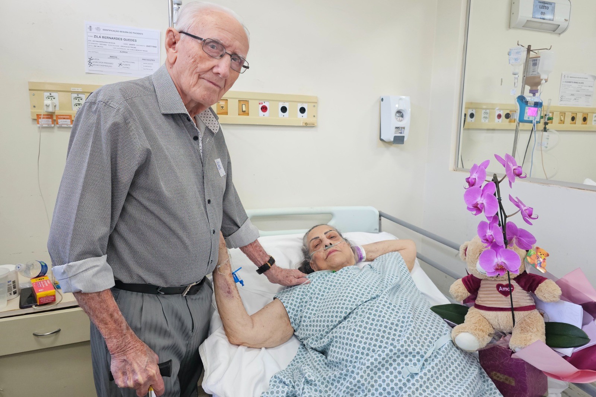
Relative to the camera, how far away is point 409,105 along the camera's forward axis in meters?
2.34

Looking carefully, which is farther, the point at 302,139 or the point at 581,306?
the point at 302,139

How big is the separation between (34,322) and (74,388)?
1.33ft

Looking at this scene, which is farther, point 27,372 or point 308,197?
point 308,197

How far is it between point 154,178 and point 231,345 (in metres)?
0.73

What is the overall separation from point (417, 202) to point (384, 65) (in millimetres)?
997

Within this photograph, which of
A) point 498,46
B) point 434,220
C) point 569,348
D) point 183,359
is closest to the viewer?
point 569,348

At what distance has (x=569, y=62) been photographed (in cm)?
168

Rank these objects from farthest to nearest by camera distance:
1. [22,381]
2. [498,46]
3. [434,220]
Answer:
[434,220]
[498,46]
[22,381]

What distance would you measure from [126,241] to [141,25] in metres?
1.33

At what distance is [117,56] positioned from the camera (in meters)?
1.84

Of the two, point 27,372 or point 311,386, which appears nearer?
point 311,386

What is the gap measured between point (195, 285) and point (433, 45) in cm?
222

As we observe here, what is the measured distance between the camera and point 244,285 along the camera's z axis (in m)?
1.78

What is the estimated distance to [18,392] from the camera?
64.2 inches

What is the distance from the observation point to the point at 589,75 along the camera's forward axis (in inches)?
62.4

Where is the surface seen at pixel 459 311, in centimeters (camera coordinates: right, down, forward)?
(59, 41, 128)

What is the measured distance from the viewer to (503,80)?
2.07 metres

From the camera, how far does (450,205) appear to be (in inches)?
92.0

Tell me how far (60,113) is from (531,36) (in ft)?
8.14

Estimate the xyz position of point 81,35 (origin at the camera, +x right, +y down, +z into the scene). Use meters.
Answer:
(-1.09, -0.82, 1.78)

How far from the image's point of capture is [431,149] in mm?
2512

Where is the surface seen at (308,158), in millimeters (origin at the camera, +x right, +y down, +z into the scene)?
(71, -260, 2301)
